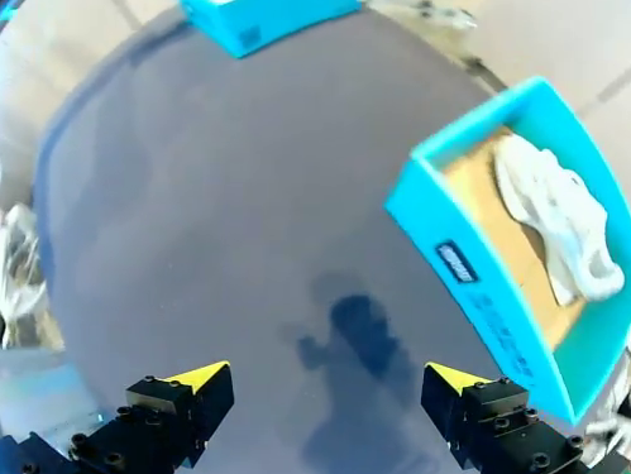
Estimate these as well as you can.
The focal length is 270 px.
point [508, 210] depth:
32.4 centimetres
farther object (point [440, 70] | point [292, 387]):
point [440, 70]
real distance point [171, 99] to point [508, 210]:
62.3 centimetres
point [171, 99] camera depth:
41.9 centimetres
point [358, 219] or point [318, 80] farther away:
point [318, 80]
range to point [320, 264]:
33.2 centimetres
